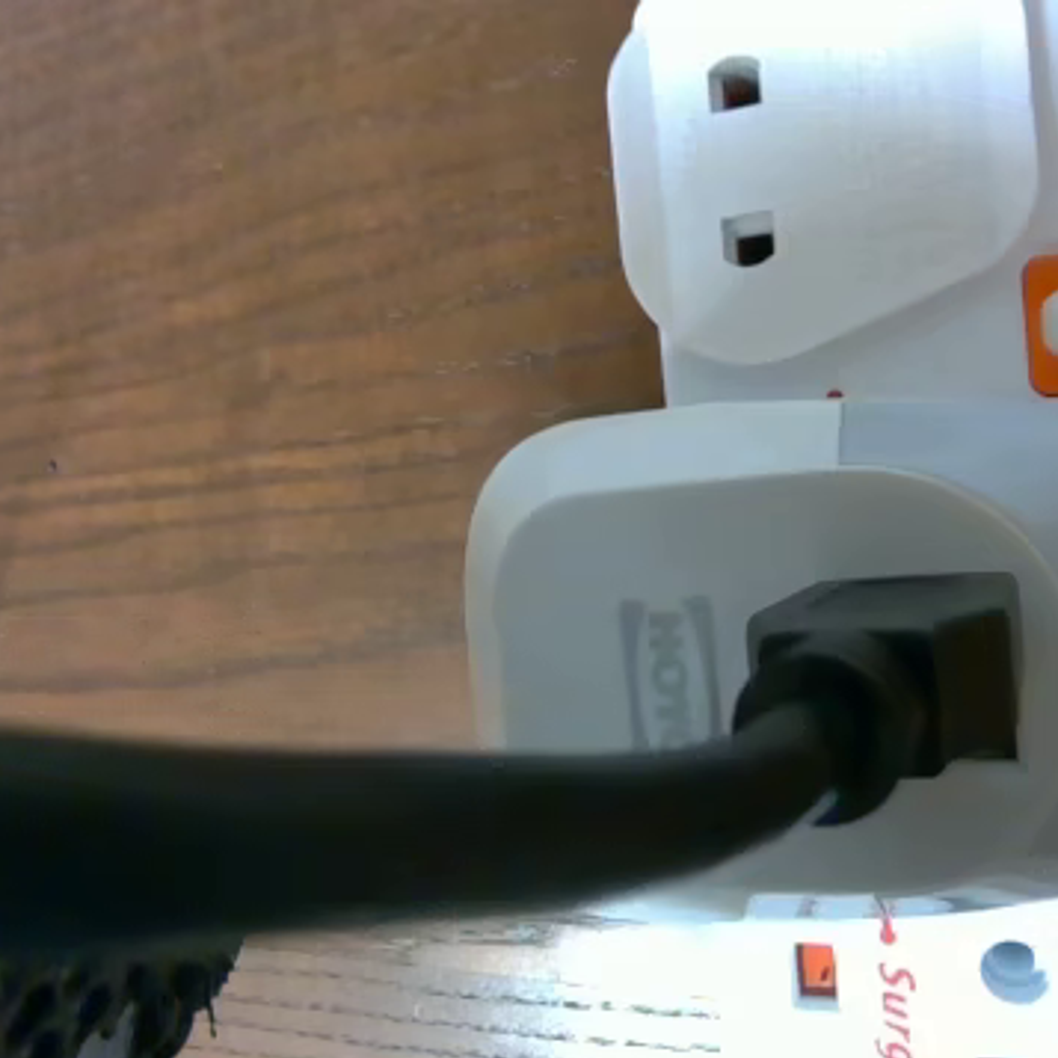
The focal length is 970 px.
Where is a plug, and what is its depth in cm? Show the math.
Pixel: (822, 128)
Endpoints: (617, 182), (1038, 182)
Span in pixels = 1038 - 617 = 421 px
True span ~ 4.6 cm
Distance from the camera = focal length * true span / span in pixels = 970 * 4.6 / 421 = 10.6 cm
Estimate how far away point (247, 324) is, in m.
0.169
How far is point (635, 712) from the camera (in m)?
0.087
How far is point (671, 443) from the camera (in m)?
0.089
